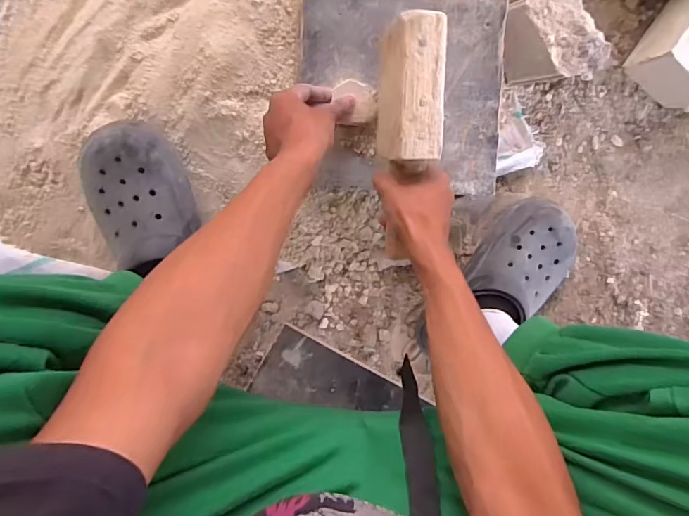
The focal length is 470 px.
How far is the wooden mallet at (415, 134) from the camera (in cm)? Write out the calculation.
Opposite edges: (414, 9), (404, 259)
Actual size ≈ 26.9 cm
Size in pixels = √((414 - 404)² + (259 - 9)²) = 250 px
Distance from the camera = focal length · actual size / size in pixels = 470 · 26.9 / 250 = 50.6 cm
